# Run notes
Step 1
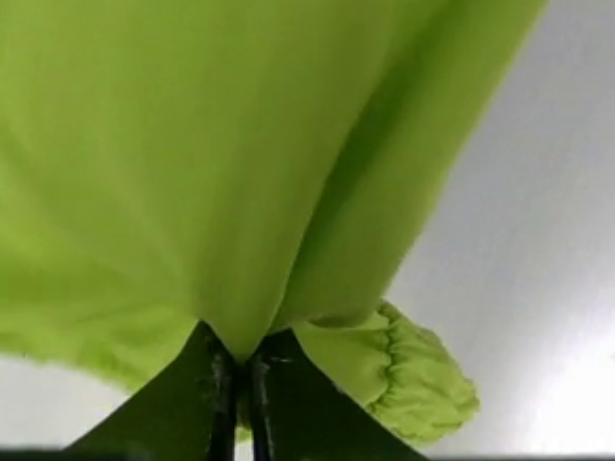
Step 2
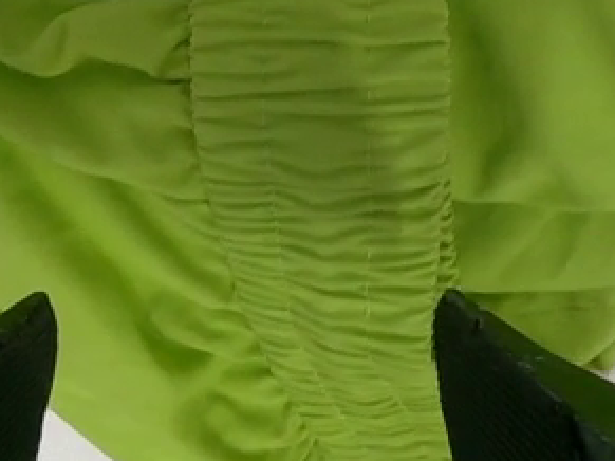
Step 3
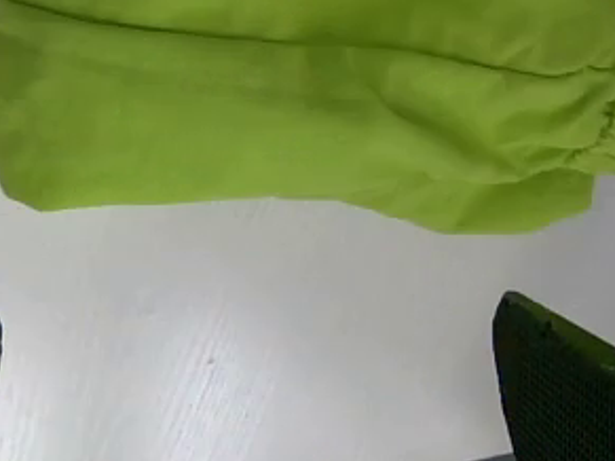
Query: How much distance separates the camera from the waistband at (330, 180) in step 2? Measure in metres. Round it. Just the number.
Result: 0.16
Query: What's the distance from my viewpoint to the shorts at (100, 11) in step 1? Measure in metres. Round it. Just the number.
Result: 0.18
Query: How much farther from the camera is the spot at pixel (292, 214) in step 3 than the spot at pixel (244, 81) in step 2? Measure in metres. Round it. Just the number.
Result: 0.16
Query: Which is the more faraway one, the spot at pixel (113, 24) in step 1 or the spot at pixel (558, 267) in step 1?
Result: spot at pixel (558, 267) in step 1
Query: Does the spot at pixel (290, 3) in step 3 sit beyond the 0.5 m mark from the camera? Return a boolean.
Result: false
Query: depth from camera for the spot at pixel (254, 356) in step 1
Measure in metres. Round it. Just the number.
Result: 0.11
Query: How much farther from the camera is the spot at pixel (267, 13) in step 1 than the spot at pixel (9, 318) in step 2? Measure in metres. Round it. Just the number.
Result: 0.04
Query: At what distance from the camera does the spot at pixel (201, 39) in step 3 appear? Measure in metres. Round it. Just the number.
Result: 0.22
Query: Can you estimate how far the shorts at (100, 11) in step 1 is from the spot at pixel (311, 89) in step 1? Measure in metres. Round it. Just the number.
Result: 0.05
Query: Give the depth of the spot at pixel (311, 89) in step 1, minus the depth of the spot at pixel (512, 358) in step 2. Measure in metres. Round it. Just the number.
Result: 0.05
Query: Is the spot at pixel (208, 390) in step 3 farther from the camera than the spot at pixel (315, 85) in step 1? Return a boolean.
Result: true
